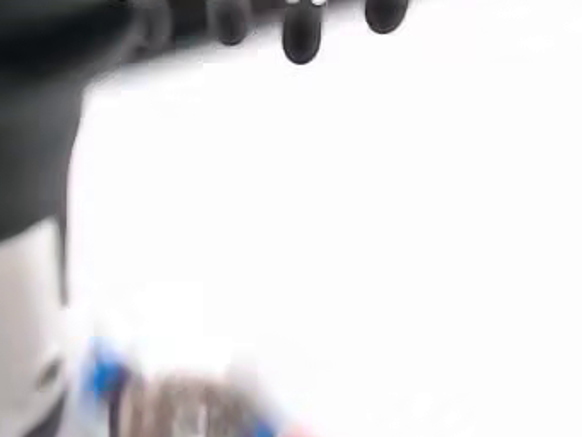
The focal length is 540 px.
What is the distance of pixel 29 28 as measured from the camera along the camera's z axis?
0.052 m

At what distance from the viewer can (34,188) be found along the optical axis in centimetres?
9.6

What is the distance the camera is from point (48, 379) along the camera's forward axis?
14.4cm

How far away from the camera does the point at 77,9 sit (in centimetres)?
5.3

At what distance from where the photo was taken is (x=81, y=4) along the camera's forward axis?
0.172 feet
